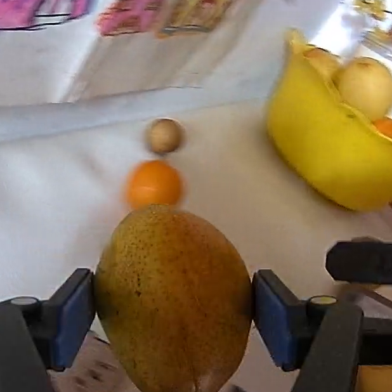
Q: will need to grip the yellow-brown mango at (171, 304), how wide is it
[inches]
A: Close to 2in.
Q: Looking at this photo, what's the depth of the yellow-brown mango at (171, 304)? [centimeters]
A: The camera is 12cm from the yellow-brown mango at (171, 304).
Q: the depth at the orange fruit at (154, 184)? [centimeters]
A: Close to 27cm.
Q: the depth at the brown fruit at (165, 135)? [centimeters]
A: I'd say 33cm.
